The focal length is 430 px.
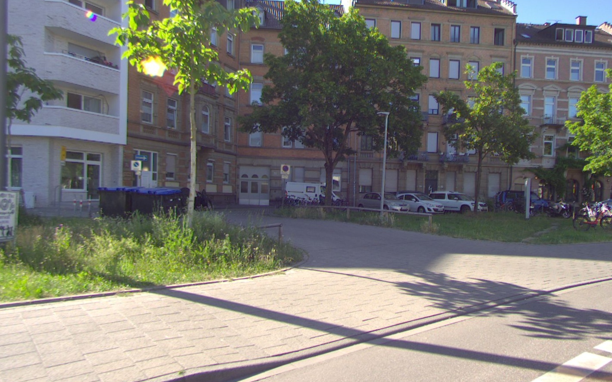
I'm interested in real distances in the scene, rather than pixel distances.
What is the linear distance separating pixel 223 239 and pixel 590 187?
44245mm

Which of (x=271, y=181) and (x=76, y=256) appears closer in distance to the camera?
(x=76, y=256)

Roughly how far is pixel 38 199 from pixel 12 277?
20.7 m

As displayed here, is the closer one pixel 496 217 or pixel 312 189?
pixel 496 217

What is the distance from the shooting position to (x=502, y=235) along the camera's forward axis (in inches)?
561

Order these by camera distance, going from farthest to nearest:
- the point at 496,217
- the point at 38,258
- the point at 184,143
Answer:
1. the point at 184,143
2. the point at 496,217
3. the point at 38,258

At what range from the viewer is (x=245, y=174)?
130ft

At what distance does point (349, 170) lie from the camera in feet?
131

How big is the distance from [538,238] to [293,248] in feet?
29.4

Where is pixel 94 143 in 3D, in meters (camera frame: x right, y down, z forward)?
(-12.92, -2.78, 26.67)

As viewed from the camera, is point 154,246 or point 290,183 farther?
point 290,183

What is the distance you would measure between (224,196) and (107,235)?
29.3 metres

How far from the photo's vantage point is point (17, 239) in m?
8.60

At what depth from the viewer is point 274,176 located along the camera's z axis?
39360 mm

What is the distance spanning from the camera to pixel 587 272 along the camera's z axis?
8785 millimetres

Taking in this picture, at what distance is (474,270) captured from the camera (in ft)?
27.5

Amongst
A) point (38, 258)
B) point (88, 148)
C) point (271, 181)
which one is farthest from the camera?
point (271, 181)

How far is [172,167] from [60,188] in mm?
8137

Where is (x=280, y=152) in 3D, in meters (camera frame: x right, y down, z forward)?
(-2.36, -3.45, 39.51)

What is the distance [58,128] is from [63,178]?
7645 millimetres

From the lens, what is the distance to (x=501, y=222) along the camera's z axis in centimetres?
2078

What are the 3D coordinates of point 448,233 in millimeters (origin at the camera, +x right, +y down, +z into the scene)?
(4973, 1411, 14666)

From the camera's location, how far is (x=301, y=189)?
35601 mm
